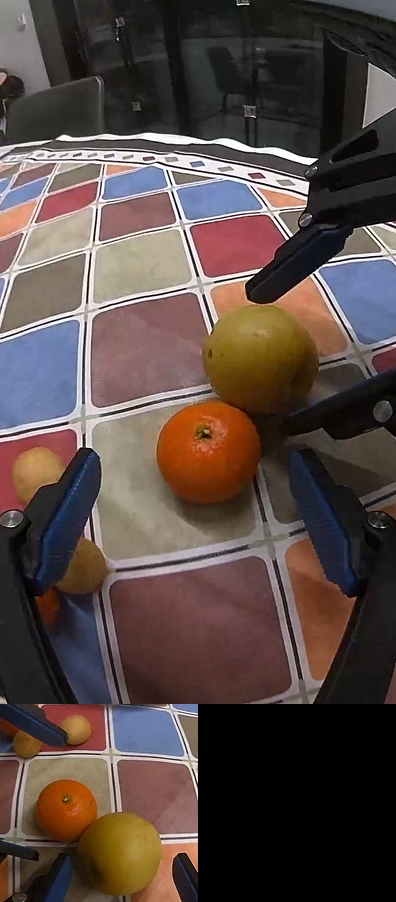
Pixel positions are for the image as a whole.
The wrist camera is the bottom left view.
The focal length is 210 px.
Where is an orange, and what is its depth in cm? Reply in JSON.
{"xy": [66, 810], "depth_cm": 11.9}
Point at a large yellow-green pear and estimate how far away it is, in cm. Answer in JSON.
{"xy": [120, 853], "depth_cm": 10.2}
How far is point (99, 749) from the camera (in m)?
0.18
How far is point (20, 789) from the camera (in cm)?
15.2
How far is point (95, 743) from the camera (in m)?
0.18
